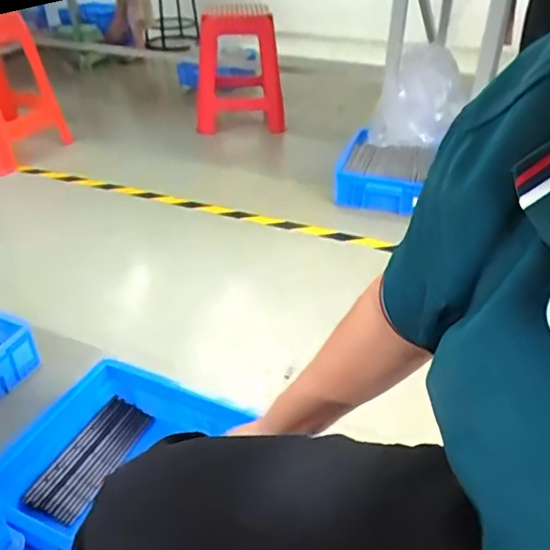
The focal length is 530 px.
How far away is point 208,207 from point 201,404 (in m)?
1.013

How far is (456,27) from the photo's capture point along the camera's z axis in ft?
6.971

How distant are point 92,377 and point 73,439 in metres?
0.111

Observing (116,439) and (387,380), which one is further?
(116,439)

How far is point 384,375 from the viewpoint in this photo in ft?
1.702

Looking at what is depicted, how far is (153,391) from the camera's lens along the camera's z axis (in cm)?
101.1

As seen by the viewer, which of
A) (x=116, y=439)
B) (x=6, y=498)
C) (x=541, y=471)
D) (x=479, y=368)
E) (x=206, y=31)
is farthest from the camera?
(x=206, y=31)

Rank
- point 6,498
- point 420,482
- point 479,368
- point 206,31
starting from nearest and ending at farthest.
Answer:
point 479,368 → point 420,482 → point 6,498 → point 206,31

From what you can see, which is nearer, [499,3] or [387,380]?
[387,380]

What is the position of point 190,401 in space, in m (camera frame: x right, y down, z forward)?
(-0.152, 0.227, 0.961)

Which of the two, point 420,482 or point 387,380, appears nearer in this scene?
point 420,482

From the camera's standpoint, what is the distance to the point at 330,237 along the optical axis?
156.9 centimetres

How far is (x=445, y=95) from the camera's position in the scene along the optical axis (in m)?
1.612

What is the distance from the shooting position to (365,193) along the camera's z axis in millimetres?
1562

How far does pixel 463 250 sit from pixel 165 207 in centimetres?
192.5

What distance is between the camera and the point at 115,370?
998 millimetres

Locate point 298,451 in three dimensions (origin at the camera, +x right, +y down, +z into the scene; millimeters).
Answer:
(18, 136, 411)

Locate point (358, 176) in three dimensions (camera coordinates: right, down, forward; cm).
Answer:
(24.3, -28.8, 155.3)

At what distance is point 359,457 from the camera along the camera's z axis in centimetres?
41.7

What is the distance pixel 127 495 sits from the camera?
0.357 m

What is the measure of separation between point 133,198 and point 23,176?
494mm

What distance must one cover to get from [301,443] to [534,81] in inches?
11.88

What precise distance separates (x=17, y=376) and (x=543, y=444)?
3.629ft
